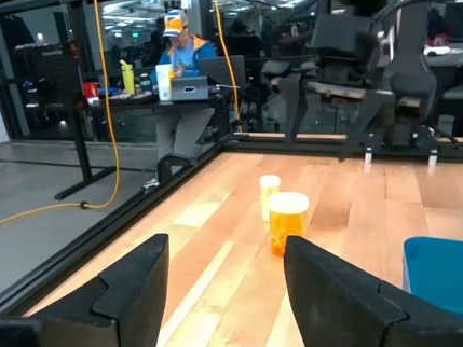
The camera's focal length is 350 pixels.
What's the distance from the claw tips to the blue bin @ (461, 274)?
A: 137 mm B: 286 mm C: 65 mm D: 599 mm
B
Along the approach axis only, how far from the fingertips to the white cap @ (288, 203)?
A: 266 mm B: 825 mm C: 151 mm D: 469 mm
A
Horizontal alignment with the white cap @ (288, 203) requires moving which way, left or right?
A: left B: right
B
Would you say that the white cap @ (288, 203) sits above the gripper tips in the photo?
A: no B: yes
B
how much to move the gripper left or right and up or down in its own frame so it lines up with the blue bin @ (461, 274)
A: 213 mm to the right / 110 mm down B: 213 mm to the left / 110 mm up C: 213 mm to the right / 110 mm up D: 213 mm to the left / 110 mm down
A
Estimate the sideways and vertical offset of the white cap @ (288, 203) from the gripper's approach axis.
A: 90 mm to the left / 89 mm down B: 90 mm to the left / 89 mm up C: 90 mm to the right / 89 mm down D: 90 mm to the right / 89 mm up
C
